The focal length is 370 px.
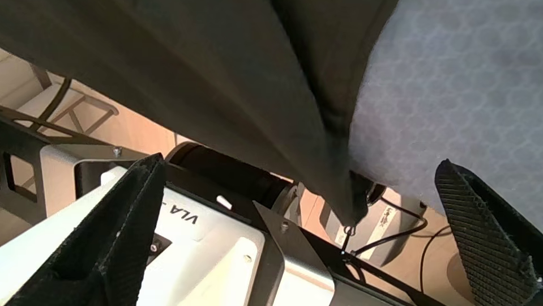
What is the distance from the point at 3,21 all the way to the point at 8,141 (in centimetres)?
25.9

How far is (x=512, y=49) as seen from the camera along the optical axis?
10.7 centimetres

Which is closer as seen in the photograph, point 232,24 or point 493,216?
point 493,216

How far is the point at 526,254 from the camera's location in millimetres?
73

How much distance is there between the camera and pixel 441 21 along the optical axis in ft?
0.368

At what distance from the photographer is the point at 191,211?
35.6cm

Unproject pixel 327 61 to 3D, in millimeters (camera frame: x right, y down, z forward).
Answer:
(21, -34, 138)

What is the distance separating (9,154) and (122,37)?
348mm

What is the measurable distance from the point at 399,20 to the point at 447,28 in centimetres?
1.5

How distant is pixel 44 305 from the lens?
6.2 centimetres

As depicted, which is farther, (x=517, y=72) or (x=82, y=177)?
(x=82, y=177)

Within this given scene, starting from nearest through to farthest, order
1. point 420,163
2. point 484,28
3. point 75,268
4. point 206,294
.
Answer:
point 75,268 < point 484,28 < point 420,163 < point 206,294

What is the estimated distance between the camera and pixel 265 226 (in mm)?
356

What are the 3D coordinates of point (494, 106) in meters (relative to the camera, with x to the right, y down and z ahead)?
(0.074, -0.016, 0.121)

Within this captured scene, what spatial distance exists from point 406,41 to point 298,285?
25.4cm

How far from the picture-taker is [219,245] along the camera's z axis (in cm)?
33.1

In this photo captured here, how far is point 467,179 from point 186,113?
143 mm

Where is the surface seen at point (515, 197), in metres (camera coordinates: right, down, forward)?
(0.098, 0.018, 0.144)

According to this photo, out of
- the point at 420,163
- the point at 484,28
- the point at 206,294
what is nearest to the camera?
the point at 484,28

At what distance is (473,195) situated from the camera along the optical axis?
0.093 m

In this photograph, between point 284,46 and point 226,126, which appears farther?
point 226,126

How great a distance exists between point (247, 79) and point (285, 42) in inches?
0.79

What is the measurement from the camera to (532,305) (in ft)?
0.225
